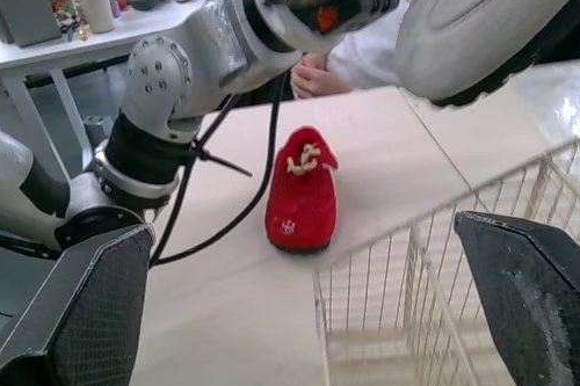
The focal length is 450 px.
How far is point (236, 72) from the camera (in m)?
0.274
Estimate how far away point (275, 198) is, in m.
0.470
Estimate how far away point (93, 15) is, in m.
1.098
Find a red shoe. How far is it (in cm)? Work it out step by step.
Pixel: (302, 205)
Opposite edges: (271, 188), (335, 190)
Size in pixels = √((335 - 271)² + (190 - 188)²) = 64 px
Actual size ≈ 6.7 cm
Depth = focal length · actual size / size in pixels = 450 · 6.7 / 64 = 47.1 cm
